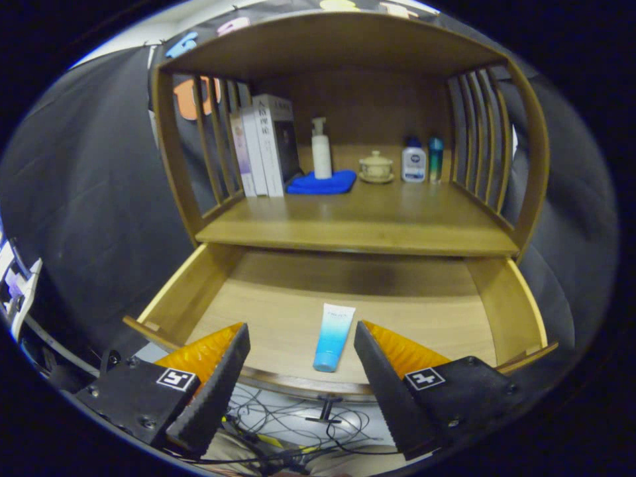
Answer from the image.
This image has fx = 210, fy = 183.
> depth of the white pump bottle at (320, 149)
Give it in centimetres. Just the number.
48.6
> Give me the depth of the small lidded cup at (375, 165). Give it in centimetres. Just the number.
46.5
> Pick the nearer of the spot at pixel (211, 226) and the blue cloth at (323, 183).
spot at pixel (211, 226)
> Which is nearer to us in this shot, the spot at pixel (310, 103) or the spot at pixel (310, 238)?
spot at pixel (310, 238)
